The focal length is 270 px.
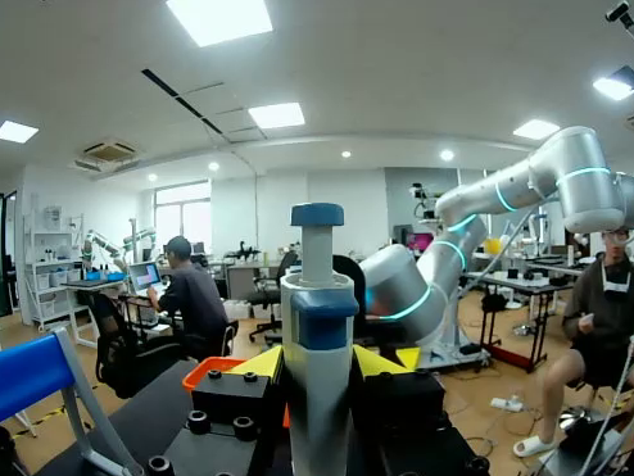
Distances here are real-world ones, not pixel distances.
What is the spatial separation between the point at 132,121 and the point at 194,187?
3.115 m

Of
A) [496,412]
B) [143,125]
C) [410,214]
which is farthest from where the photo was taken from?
[410,214]

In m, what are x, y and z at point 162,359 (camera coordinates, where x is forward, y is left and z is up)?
(1.053, 0.739, -0.577)

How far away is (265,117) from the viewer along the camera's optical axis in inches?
118.64

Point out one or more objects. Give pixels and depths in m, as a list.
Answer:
- white-and-blue pipette (318, 413): 0.087 m

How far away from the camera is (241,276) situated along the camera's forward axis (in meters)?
3.947

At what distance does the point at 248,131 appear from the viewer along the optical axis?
3474 millimetres

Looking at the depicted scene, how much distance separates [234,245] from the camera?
535.9 cm

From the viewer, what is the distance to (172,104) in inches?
93.09

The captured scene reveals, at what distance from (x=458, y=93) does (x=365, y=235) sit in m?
3.423

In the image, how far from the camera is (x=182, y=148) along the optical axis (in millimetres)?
3742

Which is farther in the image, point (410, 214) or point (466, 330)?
point (410, 214)

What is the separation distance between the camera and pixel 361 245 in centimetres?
535.8

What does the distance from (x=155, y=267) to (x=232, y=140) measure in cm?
235.4

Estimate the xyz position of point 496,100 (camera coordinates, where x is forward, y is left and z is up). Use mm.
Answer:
(2366, -2075, 1616)

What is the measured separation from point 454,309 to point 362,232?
3300 millimetres

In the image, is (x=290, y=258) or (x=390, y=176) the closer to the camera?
(x=290, y=258)

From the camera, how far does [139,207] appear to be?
5500mm
